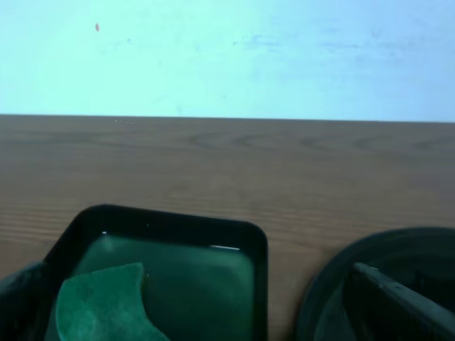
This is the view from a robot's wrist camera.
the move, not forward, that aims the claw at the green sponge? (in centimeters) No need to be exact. 7 left, then 12 down
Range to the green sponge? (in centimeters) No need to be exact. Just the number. 22
